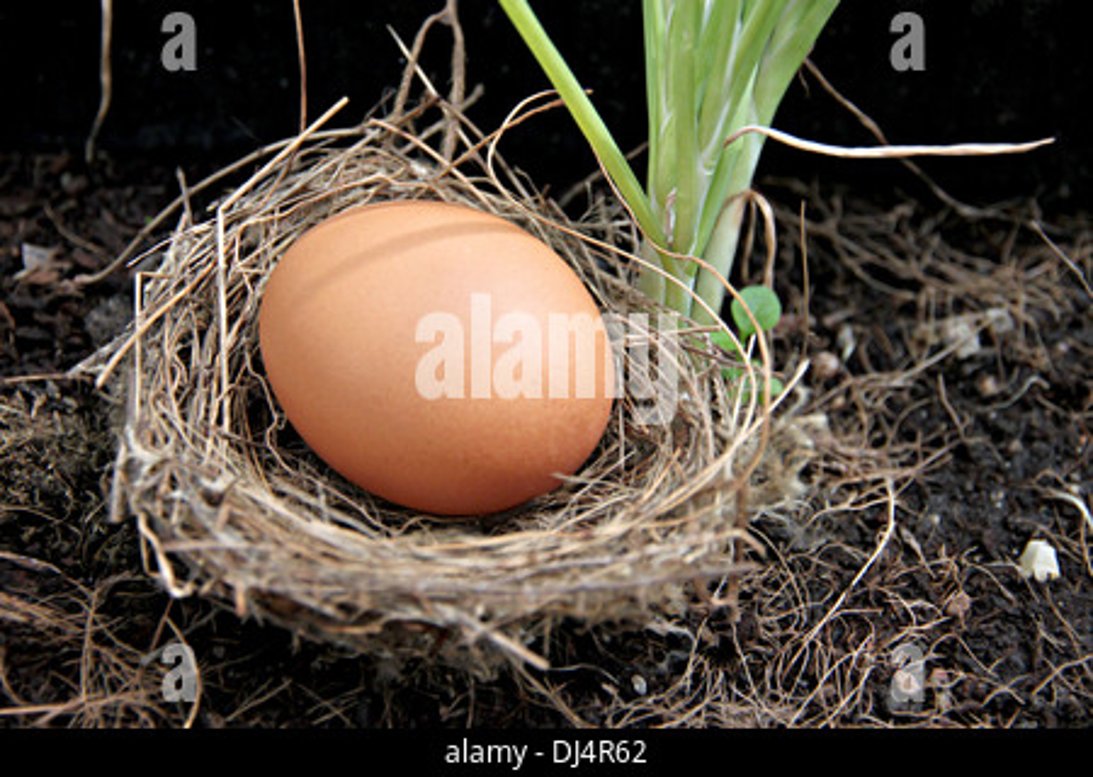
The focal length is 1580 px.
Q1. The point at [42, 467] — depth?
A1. 27.2 cm.

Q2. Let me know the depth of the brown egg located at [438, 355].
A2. 24.7 cm.

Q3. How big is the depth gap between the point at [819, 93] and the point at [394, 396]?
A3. 8.7 cm.

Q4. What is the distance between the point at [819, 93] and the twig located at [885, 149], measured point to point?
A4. 9.4 cm.

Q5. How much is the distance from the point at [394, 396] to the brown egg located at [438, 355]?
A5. 0.9 cm.

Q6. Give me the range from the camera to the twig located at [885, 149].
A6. 24.4 cm.

